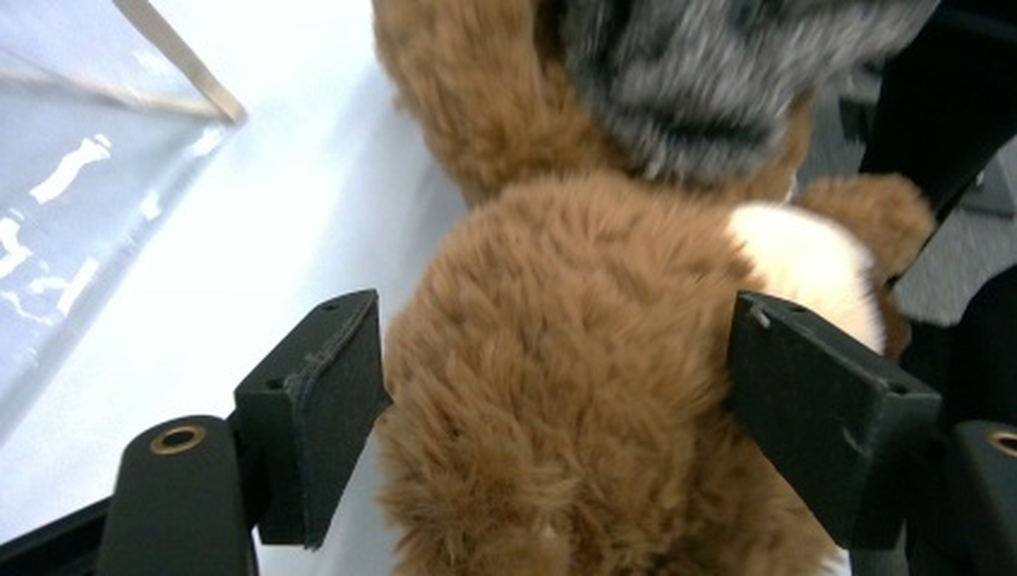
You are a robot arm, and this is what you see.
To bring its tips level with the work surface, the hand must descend 9 cm.
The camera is 19 cm above the work surface.
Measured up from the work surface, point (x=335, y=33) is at 0 cm.
